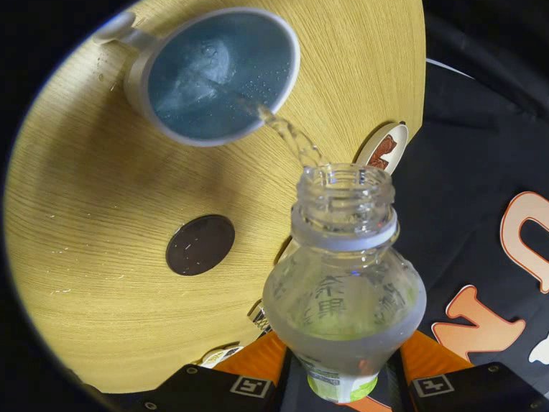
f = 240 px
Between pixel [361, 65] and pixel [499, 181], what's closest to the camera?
pixel [361, 65]

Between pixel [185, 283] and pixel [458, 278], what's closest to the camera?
pixel [185, 283]

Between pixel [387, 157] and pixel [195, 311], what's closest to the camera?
pixel [195, 311]

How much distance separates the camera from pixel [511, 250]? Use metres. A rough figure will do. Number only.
0.38

